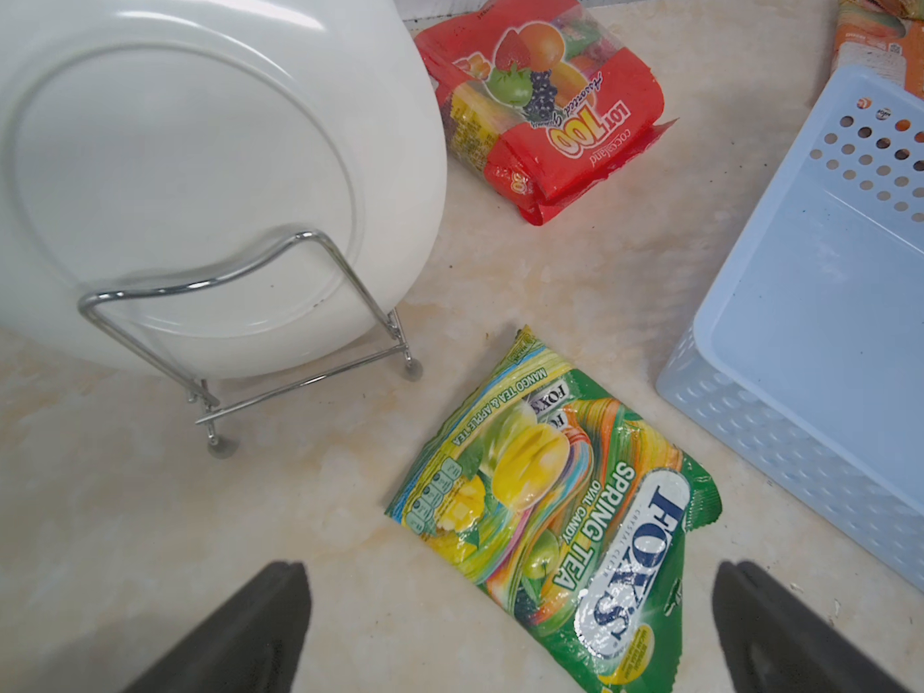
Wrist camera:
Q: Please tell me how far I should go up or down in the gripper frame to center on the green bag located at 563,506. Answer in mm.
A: Down 108 mm
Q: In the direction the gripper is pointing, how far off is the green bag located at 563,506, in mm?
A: 112 mm
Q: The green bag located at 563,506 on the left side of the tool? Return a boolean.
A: False
